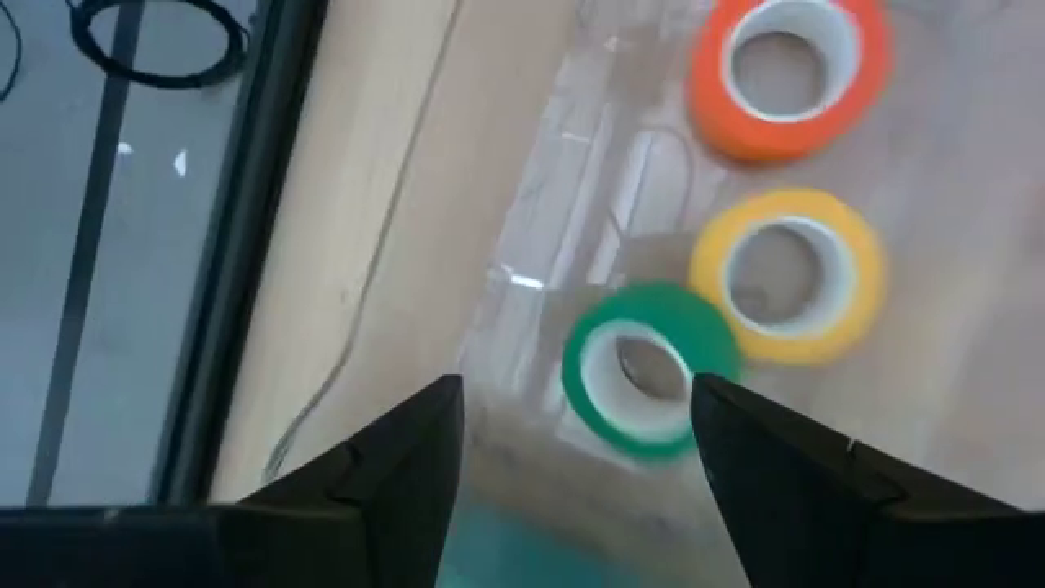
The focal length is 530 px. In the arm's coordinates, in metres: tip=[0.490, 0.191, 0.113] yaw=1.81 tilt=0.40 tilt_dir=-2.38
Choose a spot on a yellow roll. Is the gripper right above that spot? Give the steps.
Yellow roll: pixel (792, 273)
Going straight down, the gripper lands at: (603, 351)
Error right in the picture: about 0.071 m
Error up in the picture: about 0.028 m
Picture right, in the arm's axes = (cos(yaw), sin(yaw)) = (cos(1.81), sin(1.81)) = (-0.237, 0.972)
Picture up, in the arm's axes = (-sin(yaw), cos(yaw)) = (-0.972, -0.237)
Move = error right * picture right + error up * picture up = 0.071 * (-0.237, 0.972) + 0.028 * (-0.972, -0.237) = (-0.044, 0.062) m
Target = tip + move = (0.490, 0.191) + (-0.044, 0.062) = (0.446, 0.253) m
Length of the move = sqrt((-0.044)^2 + 0.062^2) = 0.076 m
Lined up (within 0.02 m)? 0.076 >= 0.02, so no
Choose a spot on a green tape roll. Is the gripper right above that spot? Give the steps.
Green tape roll: pixel (645, 368)
Going straight down, the gripper lands at: (603, 351)
Error right in the picture: about 0.015 m
Error up in the picture: about -0.009 m
Picture right, in the arm's axes = (cos(yaw), sin(yaw)) = (cos(1.81), sin(1.81)) = (-0.237, 0.972)
Picture up, in the arm's axes = (-sin(yaw), cos(yaw)) = (-0.972, -0.237)
Move = error right * picture right + error up * picture up = 0.015 * (-0.237, 0.972) + (-0.009) * (-0.972, -0.237) = (0.005, 0.017) m
Target = tip + move = (0.490, 0.191) + (0.005, 0.017) = (0.495, 0.208) m
Length of the move = sqrt(0.005^2 + 0.017^2) = 0.018 m
Lined up (within 0.02 m)? 0.018 < 0.02, so yes
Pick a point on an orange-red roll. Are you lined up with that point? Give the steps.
Orange-red roll: pixel (789, 69)
Going straight down, the gripper lands at: (603, 351)
Error right in the picture: about 0.069 m
Error up in the picture: about 0.106 m
Picture right, in the arm's axes = (cos(yaw), sin(yaw)) = (cos(1.81), sin(1.81)) = (-0.237, 0.972)
Picture up, in the arm's axes = (-sin(yaw), cos(yaw)) = (-0.972, -0.237)
Move = error right * picture right + error up * picture up = 0.069 * (-0.237, 0.972) + 0.106 * (-0.972, -0.237) = (-0.119, 0.042) m
Target = tip + move = (0.490, 0.191) + (-0.119, 0.042) = (0.371, 0.233) m
Length of the move = sqrt((-0.119)^2 + 0.042^2) = 0.126 m
Lined up (within 0.02 m)? 0.126 >= 0.02, so no
